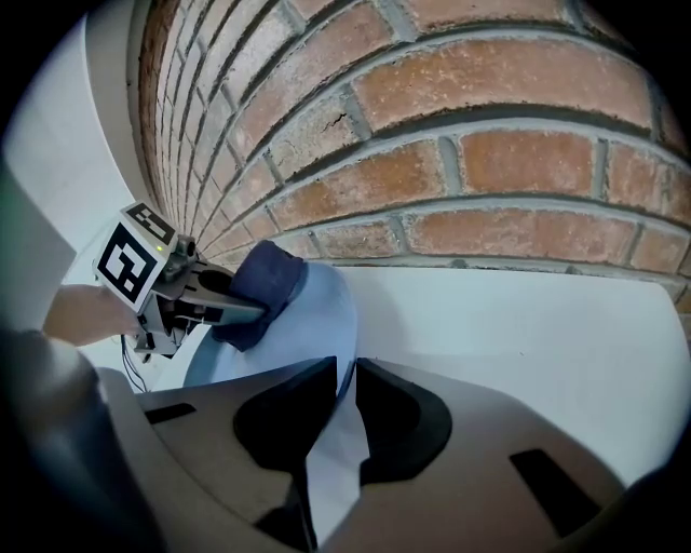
[INFO] camera-nearest of point [295, 227] and the cloth at [257, 283]: cloth at [257, 283]
[INFO] distance camera to the plate at [297, 340] (centimetres): 16.4
[INFO] which farther point [279, 375] or point [450, 336]: point [450, 336]
[INFO] more distant of point [323, 135] / point [449, 268]: point [449, 268]
[INFO] sensor-to-point [394, 142] distance (centimetres): 10.0
[INFO] point [437, 315] depth (centimetres): 13.2
[INFO] line length the cloth at [257, 283] to the plate at [297, 340] (centimetres): 8.3
[INFO] range point [323, 135] to point [295, 227] (centimetres): 13.7
